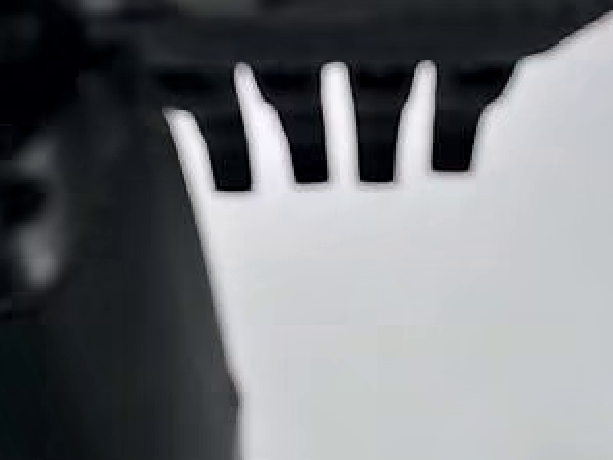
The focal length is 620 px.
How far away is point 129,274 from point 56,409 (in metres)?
0.015

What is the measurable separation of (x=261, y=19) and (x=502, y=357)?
25.72 inches

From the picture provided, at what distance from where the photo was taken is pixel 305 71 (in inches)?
4.17

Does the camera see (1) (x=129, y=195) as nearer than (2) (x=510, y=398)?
Yes

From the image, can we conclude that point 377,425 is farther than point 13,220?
Yes

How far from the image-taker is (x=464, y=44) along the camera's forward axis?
0.071m

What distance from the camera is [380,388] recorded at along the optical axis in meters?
0.691

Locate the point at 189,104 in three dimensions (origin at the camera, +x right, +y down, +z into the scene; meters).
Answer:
(-0.018, -0.020, 0.099)

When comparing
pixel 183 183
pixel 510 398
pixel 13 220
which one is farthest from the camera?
pixel 510 398

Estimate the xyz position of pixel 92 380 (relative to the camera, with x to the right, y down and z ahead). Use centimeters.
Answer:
(-2.2, 1.6, 7.0)

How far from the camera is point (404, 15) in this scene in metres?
0.063

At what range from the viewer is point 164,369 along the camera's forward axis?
0.262ft

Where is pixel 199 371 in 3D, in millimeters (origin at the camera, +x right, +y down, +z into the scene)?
(-14, 19, 87)

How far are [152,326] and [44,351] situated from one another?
0.014 meters

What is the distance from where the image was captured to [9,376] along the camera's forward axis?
6.5cm

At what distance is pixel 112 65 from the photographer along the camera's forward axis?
6.7cm

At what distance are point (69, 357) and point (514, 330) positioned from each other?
64.9cm

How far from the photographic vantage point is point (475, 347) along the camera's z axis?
0.670 meters

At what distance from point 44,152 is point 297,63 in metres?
0.030

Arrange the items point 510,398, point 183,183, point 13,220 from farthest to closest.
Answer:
point 510,398 → point 183,183 → point 13,220

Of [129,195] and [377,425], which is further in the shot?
[377,425]

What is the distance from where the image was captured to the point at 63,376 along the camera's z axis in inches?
2.68

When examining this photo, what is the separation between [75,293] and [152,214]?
1.3cm
